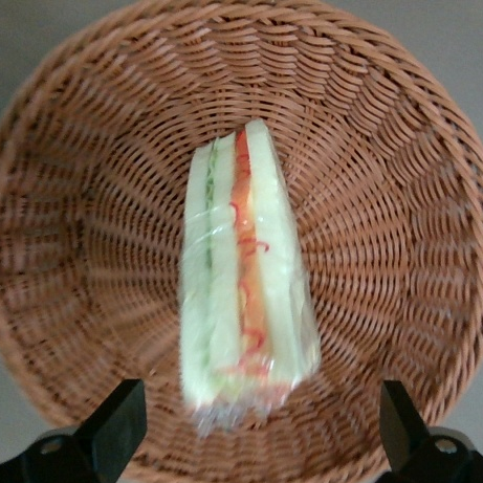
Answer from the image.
Where is the sandwich relative to my fingertips, in my own frame?
Left: 0.010m / up: 0.032m / forward: 0.009m
How much approach distance remains between the fingertips and the basket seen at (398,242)?
0.103m
Does the basket appear on the left or right relative to the tool tip?
Right
For the gripper to line up with the basket, what vertical move in the tool frame is needed?
Up: 0.045m
